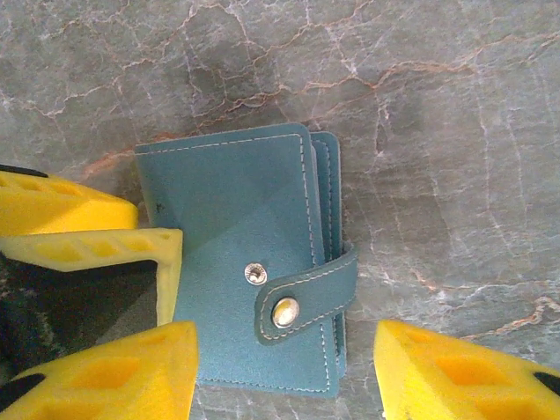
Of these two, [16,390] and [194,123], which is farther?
[194,123]

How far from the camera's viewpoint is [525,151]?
111mm

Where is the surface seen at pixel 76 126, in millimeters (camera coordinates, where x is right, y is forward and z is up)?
(-92, 154, 38)

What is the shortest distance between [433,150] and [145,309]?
0.107m

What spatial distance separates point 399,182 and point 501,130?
0.036 m

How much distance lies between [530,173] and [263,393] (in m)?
0.147

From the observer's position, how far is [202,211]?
0.415 feet

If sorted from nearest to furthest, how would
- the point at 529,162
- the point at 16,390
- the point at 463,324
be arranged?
the point at 16,390 → the point at 529,162 → the point at 463,324

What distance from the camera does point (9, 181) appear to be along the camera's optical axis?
11.7 centimetres

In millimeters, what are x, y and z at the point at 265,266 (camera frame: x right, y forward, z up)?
(-5, 124, -20)

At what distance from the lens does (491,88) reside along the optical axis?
0.357ft

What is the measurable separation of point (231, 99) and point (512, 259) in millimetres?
119

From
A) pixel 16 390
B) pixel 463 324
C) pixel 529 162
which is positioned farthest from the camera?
pixel 463 324

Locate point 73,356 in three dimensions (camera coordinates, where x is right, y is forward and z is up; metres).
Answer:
(-0.043, 0.072, -0.031)

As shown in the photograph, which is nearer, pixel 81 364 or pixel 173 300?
pixel 81 364

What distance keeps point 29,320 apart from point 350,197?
0.102m

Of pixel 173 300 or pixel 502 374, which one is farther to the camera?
pixel 173 300

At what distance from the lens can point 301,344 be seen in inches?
5.09

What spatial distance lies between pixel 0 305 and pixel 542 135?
15.3cm

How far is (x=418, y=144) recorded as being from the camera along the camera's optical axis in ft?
0.391

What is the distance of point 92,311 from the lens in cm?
8.4

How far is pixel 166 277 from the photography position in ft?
0.339

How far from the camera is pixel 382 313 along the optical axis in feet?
0.461
